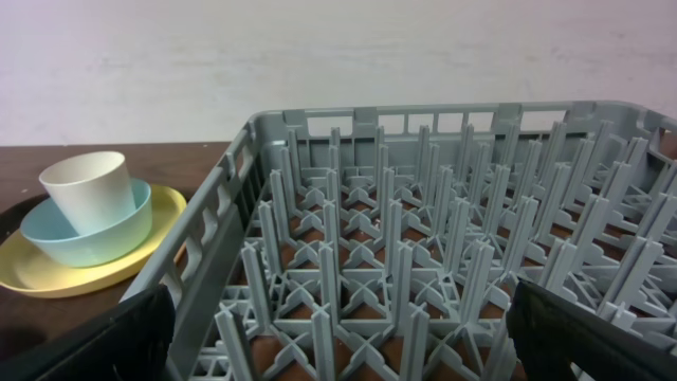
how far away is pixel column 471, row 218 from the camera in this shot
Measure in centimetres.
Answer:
about 37.9 centimetres
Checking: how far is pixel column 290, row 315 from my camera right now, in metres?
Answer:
about 0.284 metres
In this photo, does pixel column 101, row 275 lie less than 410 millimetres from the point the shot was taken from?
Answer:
yep
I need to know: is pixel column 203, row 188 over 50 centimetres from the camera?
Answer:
nope
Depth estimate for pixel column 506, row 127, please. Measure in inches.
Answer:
about 17.7 inches
